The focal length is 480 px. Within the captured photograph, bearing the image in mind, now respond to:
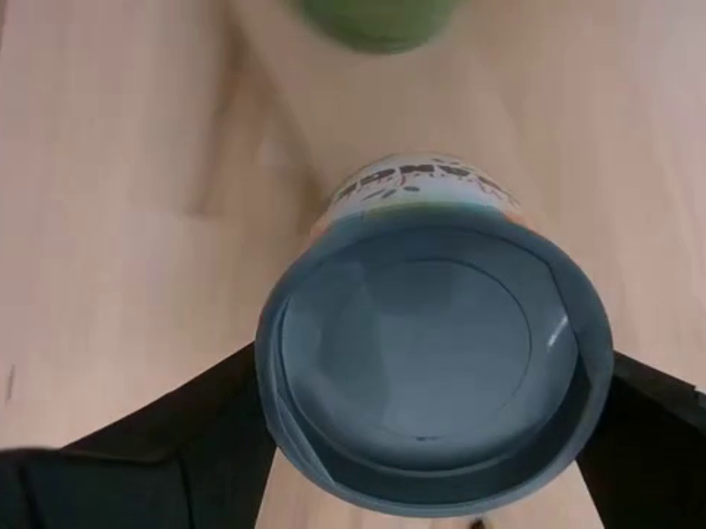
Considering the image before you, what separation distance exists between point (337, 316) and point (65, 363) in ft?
0.48

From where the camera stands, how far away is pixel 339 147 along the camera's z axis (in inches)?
6.25

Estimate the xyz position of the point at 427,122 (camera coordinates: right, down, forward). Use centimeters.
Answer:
(2.6, -4.9, 16.5)

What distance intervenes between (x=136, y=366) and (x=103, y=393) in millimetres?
15

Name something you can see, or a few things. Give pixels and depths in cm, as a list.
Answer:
- can [434,346]: 8.7 cm

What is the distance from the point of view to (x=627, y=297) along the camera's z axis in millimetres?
190

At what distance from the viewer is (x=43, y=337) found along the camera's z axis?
18.2cm

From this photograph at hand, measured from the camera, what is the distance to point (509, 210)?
0.276 ft

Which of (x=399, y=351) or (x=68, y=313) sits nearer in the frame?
(x=399, y=351)

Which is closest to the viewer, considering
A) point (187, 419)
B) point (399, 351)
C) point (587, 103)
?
point (187, 419)

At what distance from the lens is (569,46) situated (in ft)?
0.58

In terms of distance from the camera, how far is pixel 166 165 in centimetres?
18.9

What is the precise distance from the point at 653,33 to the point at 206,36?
178 millimetres

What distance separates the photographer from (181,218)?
0.19 m

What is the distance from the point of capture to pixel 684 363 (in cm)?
19.8

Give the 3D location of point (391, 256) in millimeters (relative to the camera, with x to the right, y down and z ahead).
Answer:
(7, -1, 82)

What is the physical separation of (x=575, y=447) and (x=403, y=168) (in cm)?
6.2

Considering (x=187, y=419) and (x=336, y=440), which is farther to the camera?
(x=336, y=440)
